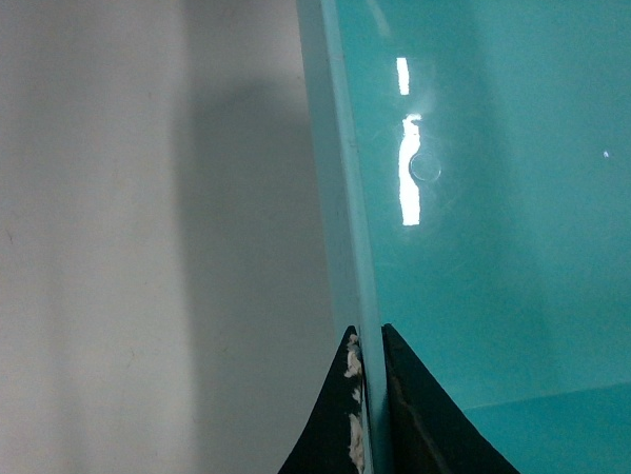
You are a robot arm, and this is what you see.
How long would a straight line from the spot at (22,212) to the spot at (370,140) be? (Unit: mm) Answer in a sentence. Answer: The straight-line distance between the spot at (22,212) and the spot at (370,140) is 193 mm.
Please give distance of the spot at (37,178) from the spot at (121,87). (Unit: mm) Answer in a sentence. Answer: Going straight from the spot at (37,178) to the spot at (121,87) covers 73 mm.
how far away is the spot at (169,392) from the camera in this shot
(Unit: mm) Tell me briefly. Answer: The depth of the spot at (169,392) is 221 mm.
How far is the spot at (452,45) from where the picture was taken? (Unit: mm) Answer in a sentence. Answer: From the lens, the spot at (452,45) is about 211 mm away.
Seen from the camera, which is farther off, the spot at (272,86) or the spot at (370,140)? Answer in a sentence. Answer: Given the spot at (272,86) and the spot at (370,140), the farther one from the lens is the spot at (272,86).
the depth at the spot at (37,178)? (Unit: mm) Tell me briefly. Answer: The spot at (37,178) is at a depth of 246 mm.
